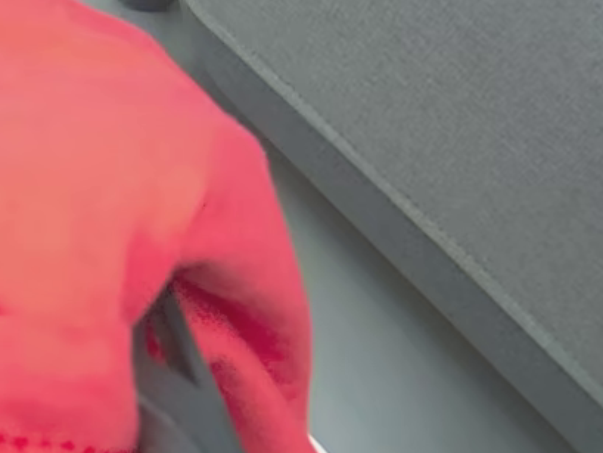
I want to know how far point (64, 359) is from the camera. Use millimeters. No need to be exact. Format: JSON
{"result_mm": 67}

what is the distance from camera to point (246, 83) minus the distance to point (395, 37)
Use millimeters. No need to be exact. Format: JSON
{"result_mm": 108}

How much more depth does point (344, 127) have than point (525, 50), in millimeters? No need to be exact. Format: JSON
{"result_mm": 95}

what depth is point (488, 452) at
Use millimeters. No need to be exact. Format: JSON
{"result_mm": 535}

